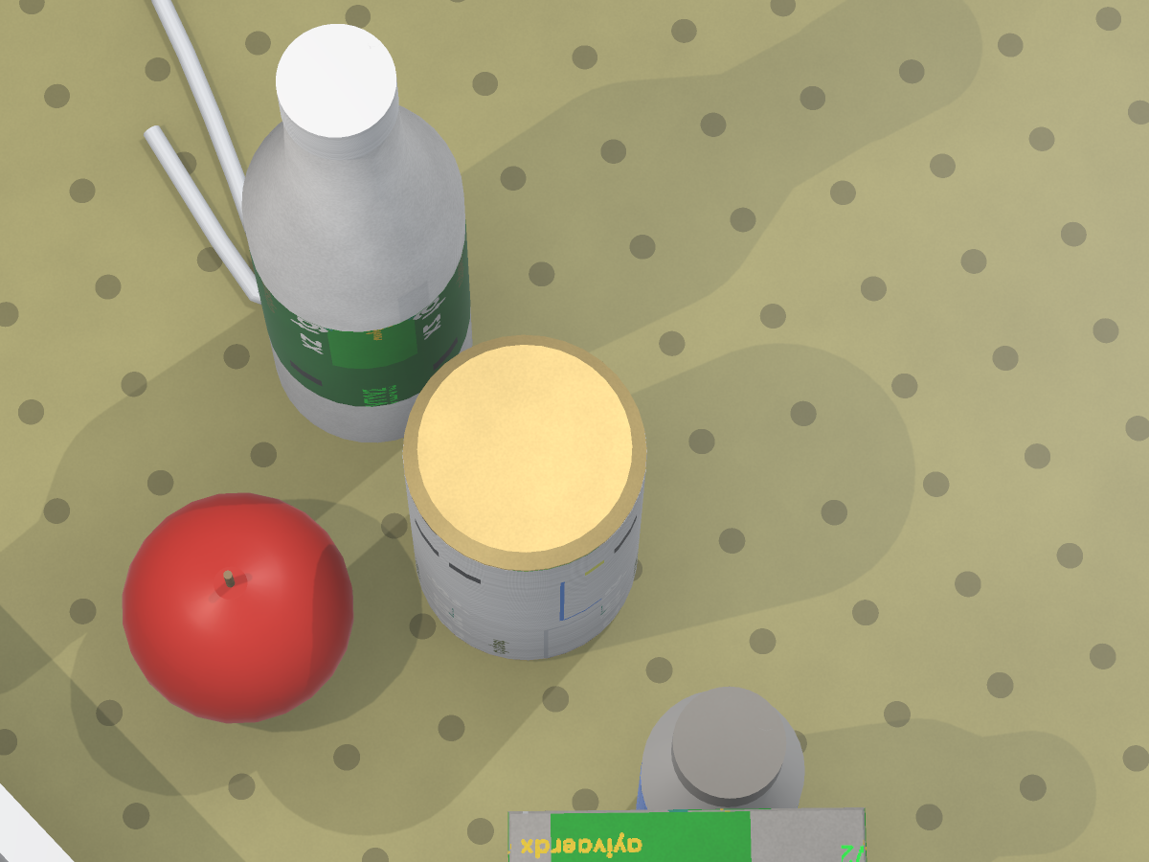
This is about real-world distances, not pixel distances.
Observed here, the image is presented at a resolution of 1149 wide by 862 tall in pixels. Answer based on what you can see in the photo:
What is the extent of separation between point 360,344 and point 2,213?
0.559 feet

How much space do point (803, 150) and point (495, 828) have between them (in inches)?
9.06

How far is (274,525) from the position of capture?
116.1 cm

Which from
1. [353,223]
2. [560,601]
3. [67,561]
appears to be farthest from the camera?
[67,561]

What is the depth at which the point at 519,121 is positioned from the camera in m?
1.253

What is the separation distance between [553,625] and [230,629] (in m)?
0.092

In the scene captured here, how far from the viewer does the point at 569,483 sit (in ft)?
3.596

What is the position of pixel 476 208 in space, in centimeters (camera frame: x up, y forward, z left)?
(6.8, 124.5, 3.0)

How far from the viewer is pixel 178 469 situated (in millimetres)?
1222

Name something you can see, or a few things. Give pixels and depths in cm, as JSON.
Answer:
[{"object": "can", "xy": [525, 495], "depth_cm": 109.5}]

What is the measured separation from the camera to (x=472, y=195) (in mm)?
1246

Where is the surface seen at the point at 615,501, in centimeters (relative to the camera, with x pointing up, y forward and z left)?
(-1.9, 109.5, -1.1)

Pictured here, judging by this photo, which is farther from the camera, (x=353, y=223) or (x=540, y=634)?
(x=540, y=634)

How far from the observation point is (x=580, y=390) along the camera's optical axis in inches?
43.42

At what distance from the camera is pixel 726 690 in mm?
1078

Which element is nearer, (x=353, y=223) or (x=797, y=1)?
(x=353, y=223)

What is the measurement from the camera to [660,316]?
4.056 feet

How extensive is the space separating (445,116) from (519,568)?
0.209m
